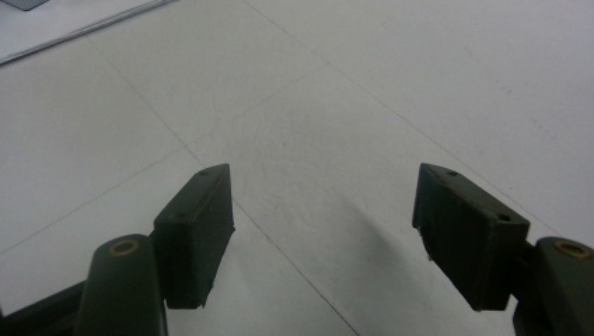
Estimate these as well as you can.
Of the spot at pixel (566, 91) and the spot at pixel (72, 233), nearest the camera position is the spot at pixel (72, 233).
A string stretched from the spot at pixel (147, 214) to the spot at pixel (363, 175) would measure 0.090 m.
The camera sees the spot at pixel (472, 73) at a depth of 0.186 m.
